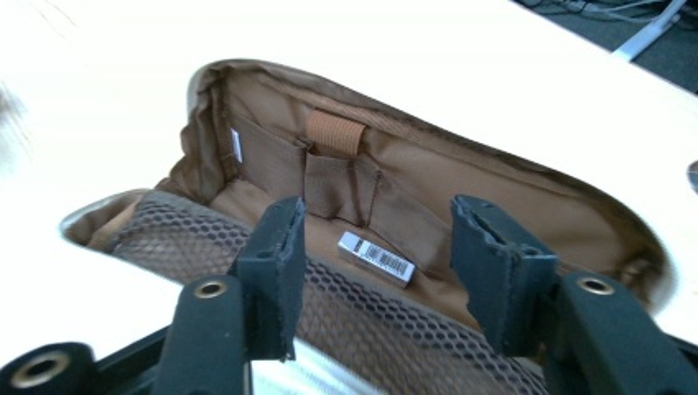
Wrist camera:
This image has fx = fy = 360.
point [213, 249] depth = 15.1 cm
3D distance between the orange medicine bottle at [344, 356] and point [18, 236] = not in frame
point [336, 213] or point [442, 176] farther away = point [336, 213]
